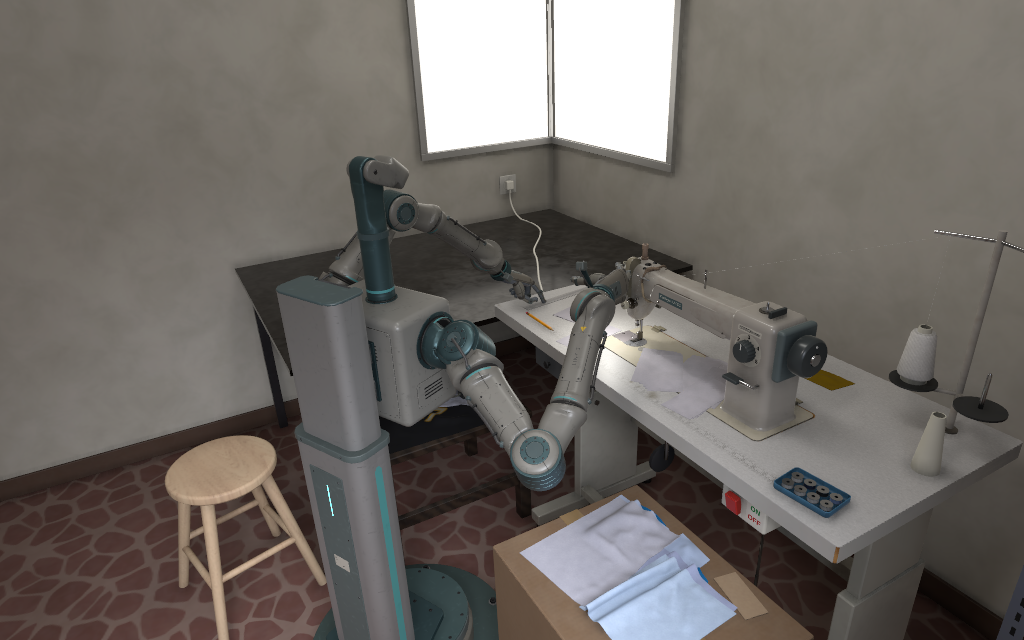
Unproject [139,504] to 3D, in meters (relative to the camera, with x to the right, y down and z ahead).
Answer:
(-1.353, 0.670, 2.428)

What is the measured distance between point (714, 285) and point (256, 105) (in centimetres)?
178.5

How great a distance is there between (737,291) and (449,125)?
4.493ft

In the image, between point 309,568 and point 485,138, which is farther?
point 485,138

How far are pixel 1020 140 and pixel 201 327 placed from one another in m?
2.63

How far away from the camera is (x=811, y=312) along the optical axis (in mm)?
2051

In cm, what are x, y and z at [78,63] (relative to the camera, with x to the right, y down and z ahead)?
(-139.2, -82.3, 214.6)

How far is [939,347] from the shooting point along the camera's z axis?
5.663ft

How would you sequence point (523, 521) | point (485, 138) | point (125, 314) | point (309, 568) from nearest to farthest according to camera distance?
point (309, 568) → point (523, 521) → point (125, 314) → point (485, 138)

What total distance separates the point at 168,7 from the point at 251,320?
1.15 meters

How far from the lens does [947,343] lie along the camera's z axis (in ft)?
5.59

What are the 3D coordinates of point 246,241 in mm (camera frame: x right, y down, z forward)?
(-1028, -304, 2589)

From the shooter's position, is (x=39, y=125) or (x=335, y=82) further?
(x=335, y=82)

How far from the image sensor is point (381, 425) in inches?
81.64

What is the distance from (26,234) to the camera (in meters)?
2.24

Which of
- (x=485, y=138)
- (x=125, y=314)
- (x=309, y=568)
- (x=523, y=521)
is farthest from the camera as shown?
(x=485, y=138)

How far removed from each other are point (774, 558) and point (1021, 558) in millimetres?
627

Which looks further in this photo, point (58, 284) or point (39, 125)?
point (58, 284)

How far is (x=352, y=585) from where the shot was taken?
1519 mm

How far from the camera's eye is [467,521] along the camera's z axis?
2.28 meters

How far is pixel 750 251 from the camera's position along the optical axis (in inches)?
86.95

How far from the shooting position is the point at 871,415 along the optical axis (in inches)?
55.86

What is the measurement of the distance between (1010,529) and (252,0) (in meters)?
2.78
